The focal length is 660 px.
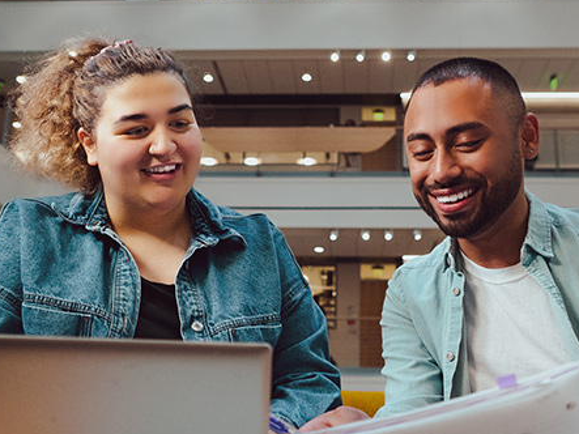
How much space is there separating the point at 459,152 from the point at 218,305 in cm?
57

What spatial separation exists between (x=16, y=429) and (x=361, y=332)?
9.35 meters

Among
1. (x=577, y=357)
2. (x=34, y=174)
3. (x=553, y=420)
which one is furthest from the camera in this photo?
(x=34, y=174)

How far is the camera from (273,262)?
1.42 m

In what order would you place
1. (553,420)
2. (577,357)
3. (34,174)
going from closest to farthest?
1. (553,420)
2. (577,357)
3. (34,174)

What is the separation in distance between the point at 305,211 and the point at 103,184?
8.68 meters

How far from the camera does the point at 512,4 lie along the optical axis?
401 inches

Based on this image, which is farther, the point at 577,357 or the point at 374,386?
the point at 374,386

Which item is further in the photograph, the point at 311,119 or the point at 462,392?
the point at 311,119

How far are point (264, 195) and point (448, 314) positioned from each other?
8.80 m

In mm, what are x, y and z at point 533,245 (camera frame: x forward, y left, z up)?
(1390, -522, -62)

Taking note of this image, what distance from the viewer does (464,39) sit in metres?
10.1

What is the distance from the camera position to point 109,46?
5.03ft

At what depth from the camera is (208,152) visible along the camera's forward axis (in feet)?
33.7

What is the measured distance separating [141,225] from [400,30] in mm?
9530

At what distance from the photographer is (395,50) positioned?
10274 millimetres

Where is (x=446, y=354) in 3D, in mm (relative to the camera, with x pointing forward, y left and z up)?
(1384, -338, -298)

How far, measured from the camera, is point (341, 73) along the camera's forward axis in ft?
37.1

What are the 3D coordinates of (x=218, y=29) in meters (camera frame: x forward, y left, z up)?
(10.52, 1.07, 2.84)

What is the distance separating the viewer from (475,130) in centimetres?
133

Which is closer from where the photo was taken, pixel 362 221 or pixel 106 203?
pixel 106 203

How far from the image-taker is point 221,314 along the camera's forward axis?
128cm

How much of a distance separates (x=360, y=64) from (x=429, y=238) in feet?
9.93
